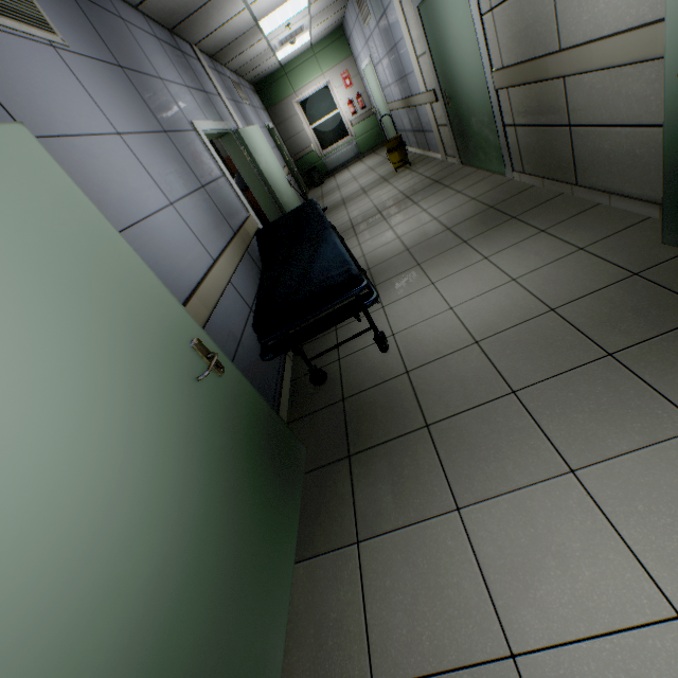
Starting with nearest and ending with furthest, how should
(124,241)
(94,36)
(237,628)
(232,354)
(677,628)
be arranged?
1. (677,628)
2. (237,628)
3. (124,241)
4. (232,354)
5. (94,36)

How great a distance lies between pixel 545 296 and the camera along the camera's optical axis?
2.29 m

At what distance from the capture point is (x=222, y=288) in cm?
249

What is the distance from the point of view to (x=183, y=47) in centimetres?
467

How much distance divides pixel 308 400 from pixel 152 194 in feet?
5.92

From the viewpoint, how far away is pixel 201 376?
1479mm

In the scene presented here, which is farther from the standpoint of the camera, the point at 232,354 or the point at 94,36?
the point at 94,36

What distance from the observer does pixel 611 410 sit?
153 centimetres

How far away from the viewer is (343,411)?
2365mm

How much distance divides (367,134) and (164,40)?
8.30 meters

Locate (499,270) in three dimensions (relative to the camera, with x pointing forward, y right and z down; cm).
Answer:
(277, 131, -56)

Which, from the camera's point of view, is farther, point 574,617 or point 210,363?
point 210,363

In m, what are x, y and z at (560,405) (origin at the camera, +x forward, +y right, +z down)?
(1.66, 1.09, 0.32)

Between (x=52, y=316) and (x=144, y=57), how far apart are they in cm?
347

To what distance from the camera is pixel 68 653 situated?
31.2 inches

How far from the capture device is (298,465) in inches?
79.9

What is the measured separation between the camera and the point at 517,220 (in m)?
3.25

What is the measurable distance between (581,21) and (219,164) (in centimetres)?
331

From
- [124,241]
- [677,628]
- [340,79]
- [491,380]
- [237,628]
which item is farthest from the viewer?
[340,79]

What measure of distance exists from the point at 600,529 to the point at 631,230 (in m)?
2.16

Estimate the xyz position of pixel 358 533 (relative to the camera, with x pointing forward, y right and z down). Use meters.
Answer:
(1.65, 0.10, 0.95)

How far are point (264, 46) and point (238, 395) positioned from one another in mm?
8512

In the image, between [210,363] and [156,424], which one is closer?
[156,424]
